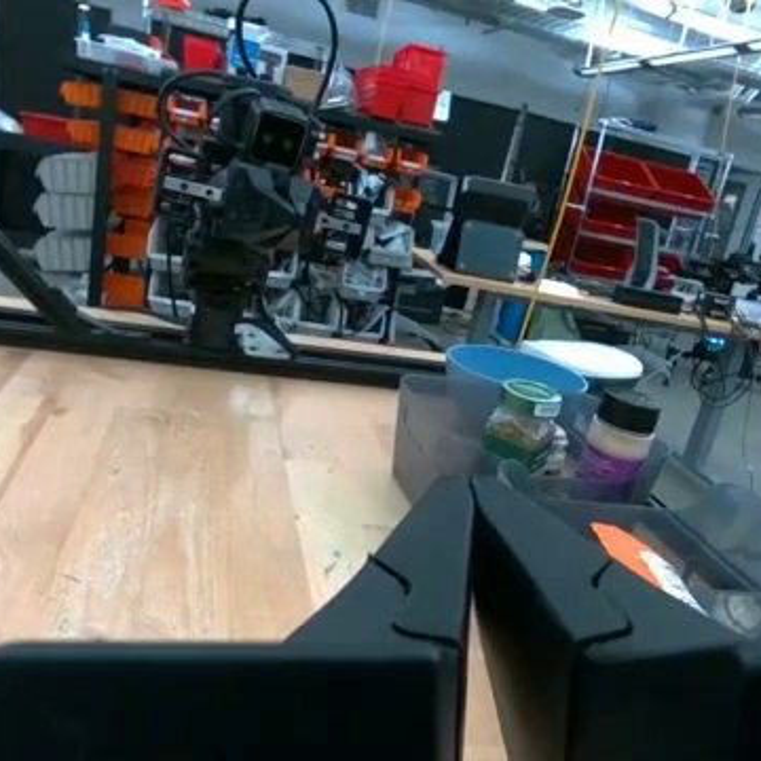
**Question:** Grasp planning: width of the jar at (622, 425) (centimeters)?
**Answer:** About 5 cm.

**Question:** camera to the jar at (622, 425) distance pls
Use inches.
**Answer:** About 20 in.

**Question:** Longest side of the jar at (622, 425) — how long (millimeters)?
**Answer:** About 71 mm.

